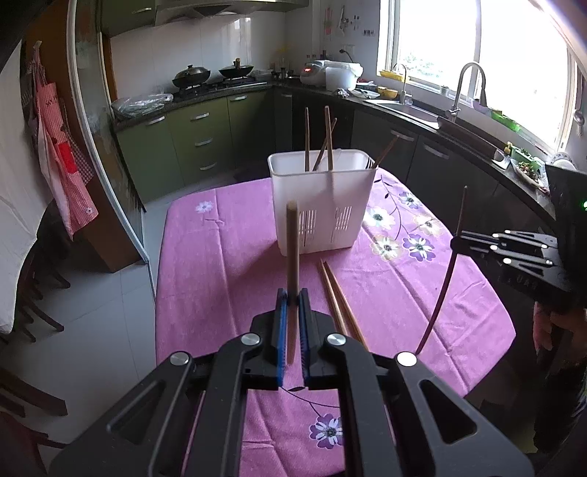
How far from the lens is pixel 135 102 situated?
1103 millimetres

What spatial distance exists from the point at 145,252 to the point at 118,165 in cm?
65.2

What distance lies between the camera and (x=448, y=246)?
0.40 metres

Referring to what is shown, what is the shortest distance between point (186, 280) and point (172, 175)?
160.2 centimetres

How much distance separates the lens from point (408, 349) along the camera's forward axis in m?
0.26

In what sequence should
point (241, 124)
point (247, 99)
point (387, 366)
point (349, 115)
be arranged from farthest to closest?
point (241, 124)
point (247, 99)
point (349, 115)
point (387, 366)

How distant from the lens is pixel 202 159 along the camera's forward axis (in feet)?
5.47

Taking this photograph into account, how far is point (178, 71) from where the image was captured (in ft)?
4.58

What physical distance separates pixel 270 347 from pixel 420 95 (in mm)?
1688

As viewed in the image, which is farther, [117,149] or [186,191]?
[186,191]

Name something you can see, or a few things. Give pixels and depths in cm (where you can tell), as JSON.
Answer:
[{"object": "table", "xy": [228, 264], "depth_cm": 36.9}, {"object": "pale wooden chopstick", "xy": [292, 257]}, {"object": "white utensil holder", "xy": [323, 206], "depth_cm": 31.0}]

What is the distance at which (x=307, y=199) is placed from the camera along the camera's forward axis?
296mm

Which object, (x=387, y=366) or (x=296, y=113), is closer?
(x=387, y=366)

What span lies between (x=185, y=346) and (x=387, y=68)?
1.99m

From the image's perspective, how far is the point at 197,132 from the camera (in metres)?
1.49

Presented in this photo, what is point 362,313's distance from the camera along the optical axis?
30.5cm

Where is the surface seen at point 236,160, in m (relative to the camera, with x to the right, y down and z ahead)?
(-0.479, -0.697, 1.850)

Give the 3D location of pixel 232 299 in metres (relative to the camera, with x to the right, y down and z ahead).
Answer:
(-0.089, 0.088, 0.323)
